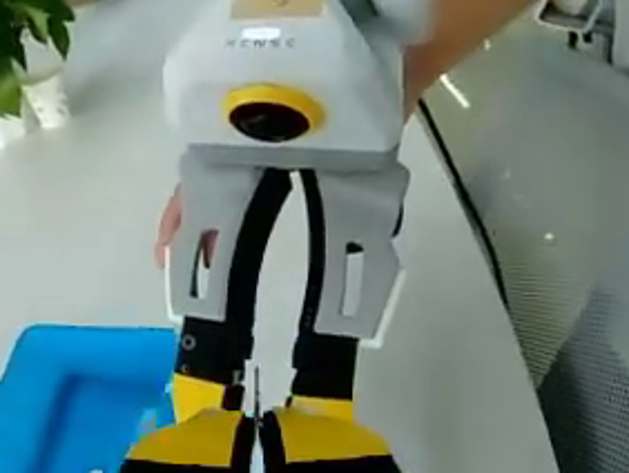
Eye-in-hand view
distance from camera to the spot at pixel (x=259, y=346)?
About 12.6 inches.
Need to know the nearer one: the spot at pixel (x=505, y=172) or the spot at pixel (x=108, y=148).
The spot at pixel (x=505, y=172).
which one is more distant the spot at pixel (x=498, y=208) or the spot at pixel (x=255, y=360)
The spot at pixel (x=498, y=208).
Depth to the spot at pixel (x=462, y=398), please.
About 10.9 inches.
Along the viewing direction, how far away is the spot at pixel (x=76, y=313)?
About 13.7 inches.
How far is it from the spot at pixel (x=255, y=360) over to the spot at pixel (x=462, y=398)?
About 5.5 inches.
